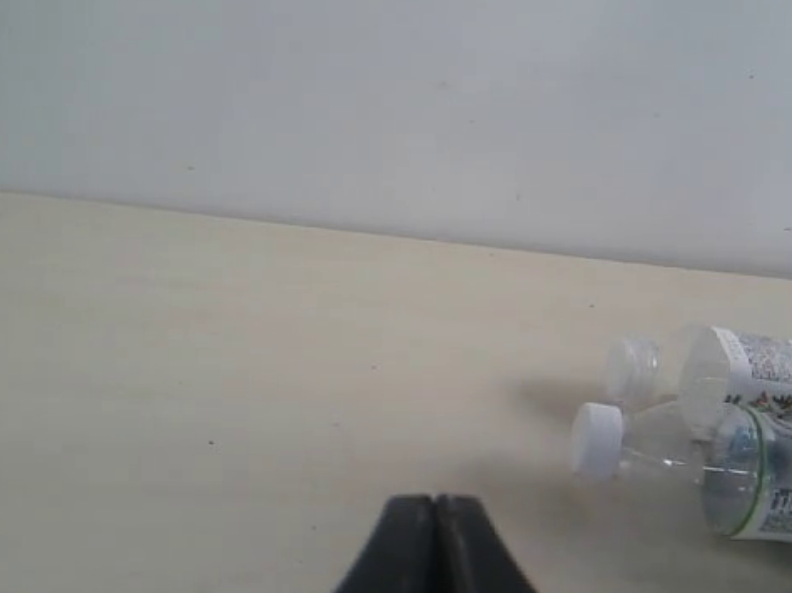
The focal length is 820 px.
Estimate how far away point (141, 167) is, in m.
0.591
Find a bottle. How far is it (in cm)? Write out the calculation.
Position in the image: (767, 478)
Endpoints: (752, 539), (779, 420)
Apparent size = √((779 - 752)² + (539 - 420)²) = 122 px
Physical size ≈ 6.4 cm
Depth = focal length × physical size / apparent size = 820 × 6.4 / 122 = 43.0 cm
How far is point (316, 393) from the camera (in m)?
0.479
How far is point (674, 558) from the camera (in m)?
0.432
